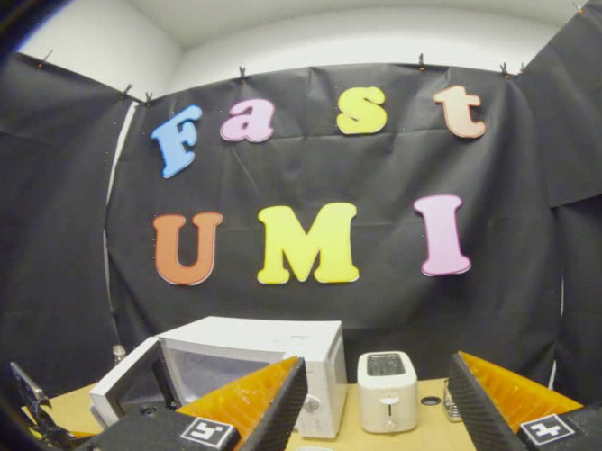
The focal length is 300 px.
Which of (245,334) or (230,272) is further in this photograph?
(230,272)

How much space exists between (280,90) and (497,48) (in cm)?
122.3

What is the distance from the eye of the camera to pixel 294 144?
1.103m

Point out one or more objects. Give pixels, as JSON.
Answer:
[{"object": "microwave", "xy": [254, 360]}]

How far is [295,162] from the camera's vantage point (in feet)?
3.579

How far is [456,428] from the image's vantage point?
425 mm

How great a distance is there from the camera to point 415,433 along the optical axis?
445 millimetres

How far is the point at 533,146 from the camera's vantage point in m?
0.865

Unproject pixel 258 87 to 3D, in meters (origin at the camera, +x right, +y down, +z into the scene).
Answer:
(-0.228, -0.706, 1.177)

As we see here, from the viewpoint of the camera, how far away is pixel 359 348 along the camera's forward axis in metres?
0.917

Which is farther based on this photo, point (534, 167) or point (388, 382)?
point (534, 167)

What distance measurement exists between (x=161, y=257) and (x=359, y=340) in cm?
85.5

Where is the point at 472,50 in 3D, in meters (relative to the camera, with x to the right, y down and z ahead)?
(0.811, -1.089, 1.058)

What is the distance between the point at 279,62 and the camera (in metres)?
1.207

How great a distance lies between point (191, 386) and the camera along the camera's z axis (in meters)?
0.620

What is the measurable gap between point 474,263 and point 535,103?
851mm

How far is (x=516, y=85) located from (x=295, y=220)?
49.34 inches

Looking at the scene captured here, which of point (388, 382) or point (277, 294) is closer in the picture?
point (388, 382)
